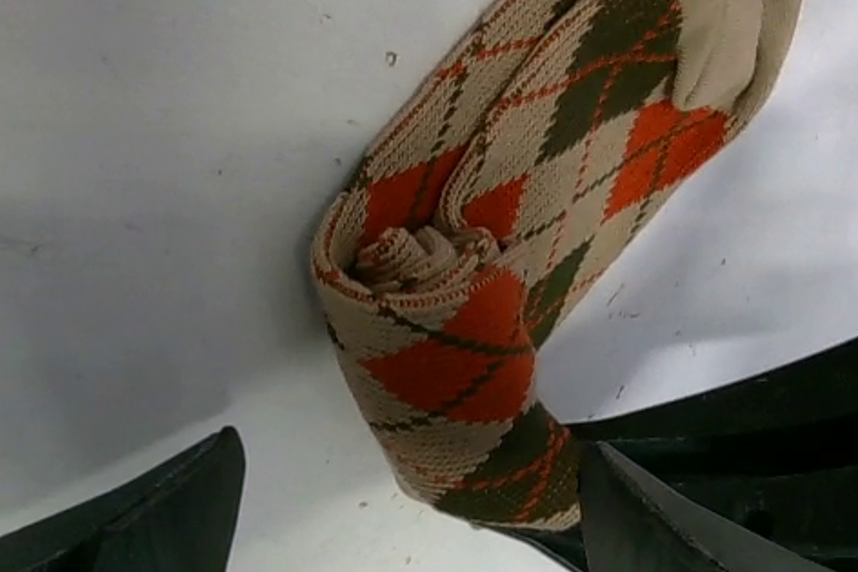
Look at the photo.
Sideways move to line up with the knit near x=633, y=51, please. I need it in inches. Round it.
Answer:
2 inches right
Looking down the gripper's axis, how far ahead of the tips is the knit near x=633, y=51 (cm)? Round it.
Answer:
~8 centimeters
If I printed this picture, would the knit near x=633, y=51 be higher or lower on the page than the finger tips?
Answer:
higher
